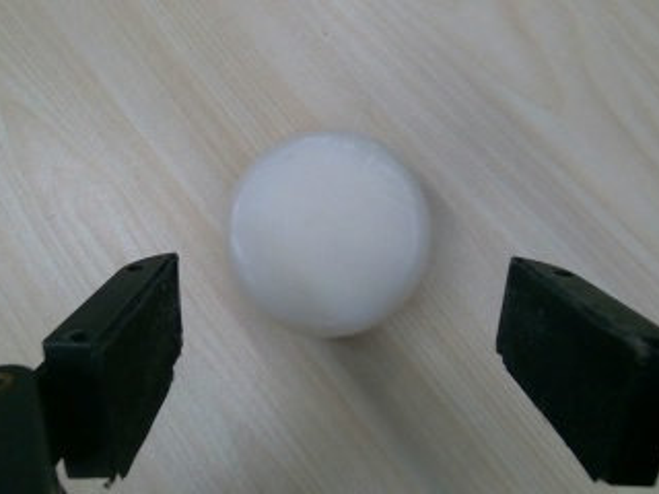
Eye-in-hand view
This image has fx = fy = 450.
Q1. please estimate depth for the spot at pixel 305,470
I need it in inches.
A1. 6.4

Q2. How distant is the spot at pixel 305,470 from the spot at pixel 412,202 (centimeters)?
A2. 10.3

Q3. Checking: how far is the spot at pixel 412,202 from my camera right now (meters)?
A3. 0.136

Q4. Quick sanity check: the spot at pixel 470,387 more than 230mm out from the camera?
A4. No

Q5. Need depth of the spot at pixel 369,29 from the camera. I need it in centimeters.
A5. 17.3

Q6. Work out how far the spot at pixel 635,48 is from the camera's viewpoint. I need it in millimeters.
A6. 173

